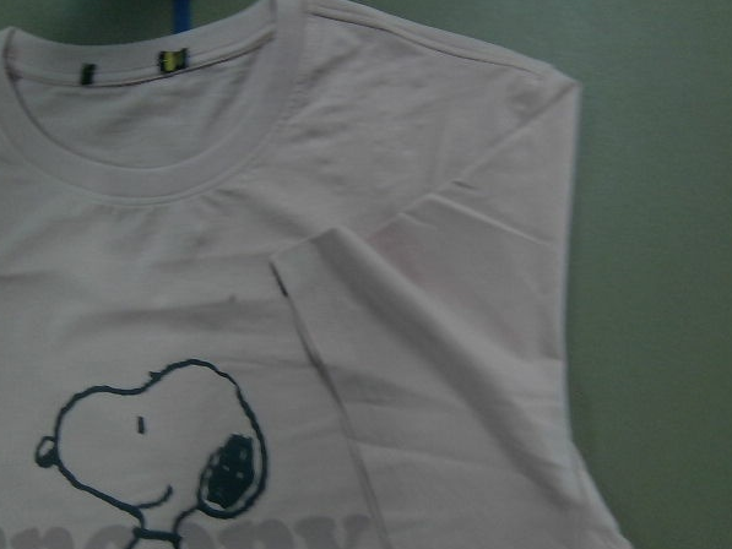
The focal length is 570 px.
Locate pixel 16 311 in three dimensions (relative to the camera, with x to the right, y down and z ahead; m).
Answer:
(-0.186, 0.020, 0.298)

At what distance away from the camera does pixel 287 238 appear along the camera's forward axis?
28.8cm

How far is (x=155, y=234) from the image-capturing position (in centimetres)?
29.6

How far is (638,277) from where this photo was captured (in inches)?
10.57

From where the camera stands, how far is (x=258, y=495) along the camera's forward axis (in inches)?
10.73

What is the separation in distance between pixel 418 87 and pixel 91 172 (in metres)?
0.181

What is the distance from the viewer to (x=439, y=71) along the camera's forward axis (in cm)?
29.1

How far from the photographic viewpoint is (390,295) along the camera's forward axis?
279mm

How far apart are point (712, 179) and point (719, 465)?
132mm

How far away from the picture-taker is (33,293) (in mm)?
299

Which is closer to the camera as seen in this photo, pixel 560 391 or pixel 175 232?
pixel 560 391

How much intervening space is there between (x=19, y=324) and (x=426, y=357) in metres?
0.214

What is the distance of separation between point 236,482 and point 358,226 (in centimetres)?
13.9

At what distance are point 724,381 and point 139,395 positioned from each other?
0.278 meters

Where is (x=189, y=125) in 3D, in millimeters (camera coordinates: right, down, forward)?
(-94, -80, 302)

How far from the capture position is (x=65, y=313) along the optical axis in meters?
0.295

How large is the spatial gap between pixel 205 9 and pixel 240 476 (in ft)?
0.814

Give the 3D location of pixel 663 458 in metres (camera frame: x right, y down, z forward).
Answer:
(0.134, 0.083, 0.258)

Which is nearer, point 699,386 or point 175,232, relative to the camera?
point 699,386

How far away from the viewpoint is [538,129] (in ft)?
0.924
